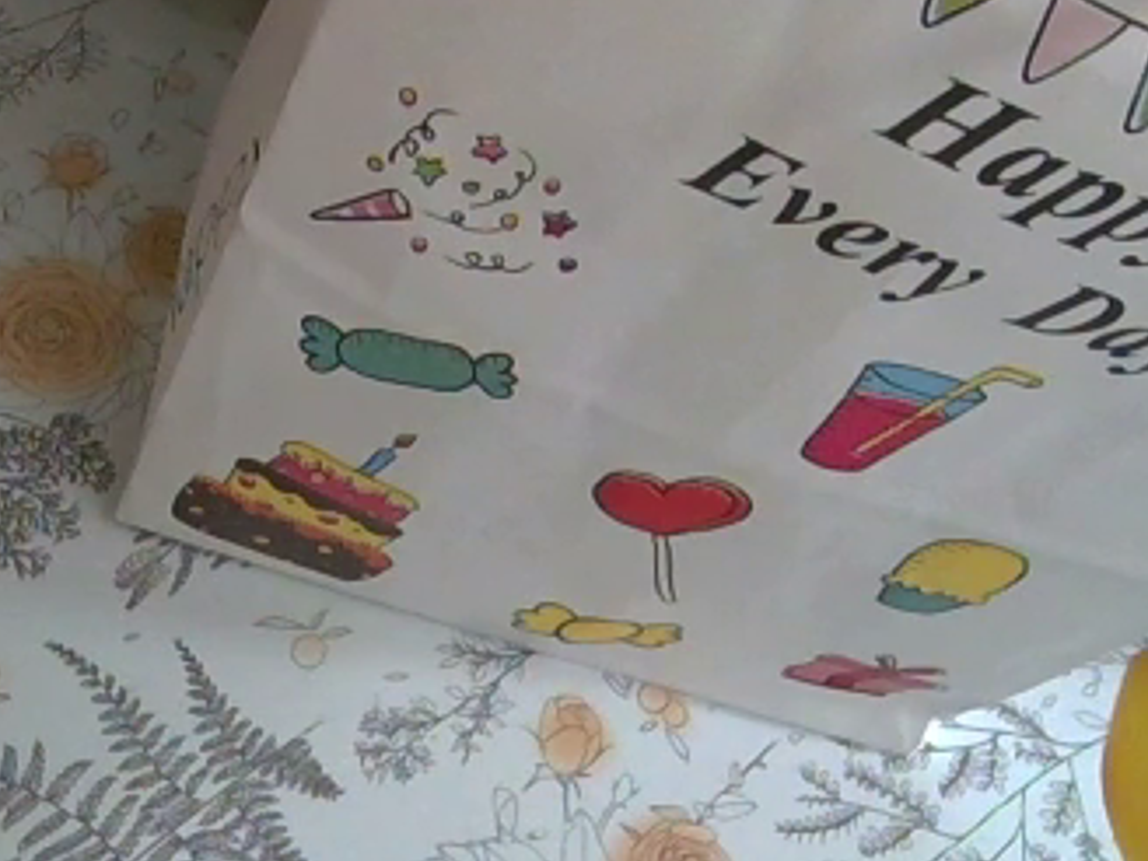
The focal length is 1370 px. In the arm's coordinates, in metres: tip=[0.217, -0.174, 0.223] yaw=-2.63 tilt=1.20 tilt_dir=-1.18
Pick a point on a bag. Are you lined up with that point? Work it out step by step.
Bag: pixel (855, 169)
Going straight down, the gripper lands: below the picture
Error right in the picture ≈ 0.074 m
Error up in the picture ≈ 0.099 m
Picture right, in the arm's axes = (cos(yaw), sin(yaw)) = (cos(-2.63), sin(-2.63)) = (-0.872, -0.490)
Picture up, in the arm's axes = (-sin(yaw), cos(yaw)) = (0.490, -0.872)
Move = error right × picture right + error up × picture up = 0.074 × (-0.872, -0.490) + 0.099 × (0.490, -0.872) = (-0.016, -0.123) m
New position = tip + move = (0.217, -0.174) + (-0.016, -0.123) = (0.201, -0.297) m
Length of the move = √((-0.016)² + (-0.123)²) = 0.124 m
Lined up (within 0.02 m)? 0.124 ≥ 0.02, so no
